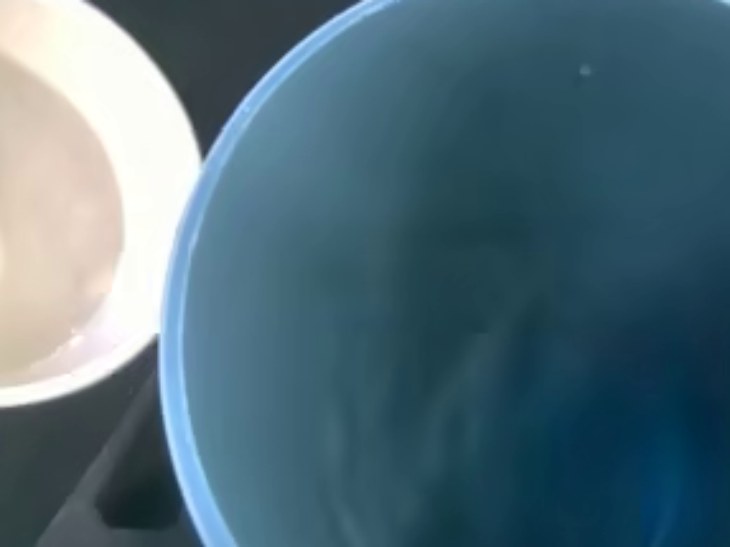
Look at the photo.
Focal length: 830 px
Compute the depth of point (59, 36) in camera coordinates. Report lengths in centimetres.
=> 15.8
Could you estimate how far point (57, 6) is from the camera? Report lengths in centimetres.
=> 15.4
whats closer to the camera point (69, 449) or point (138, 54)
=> point (138, 54)
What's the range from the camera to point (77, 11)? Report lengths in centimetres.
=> 15.6
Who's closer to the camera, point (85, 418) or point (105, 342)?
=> point (105, 342)
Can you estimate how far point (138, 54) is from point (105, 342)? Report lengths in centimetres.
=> 5.4
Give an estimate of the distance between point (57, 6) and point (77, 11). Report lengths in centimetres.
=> 0.3
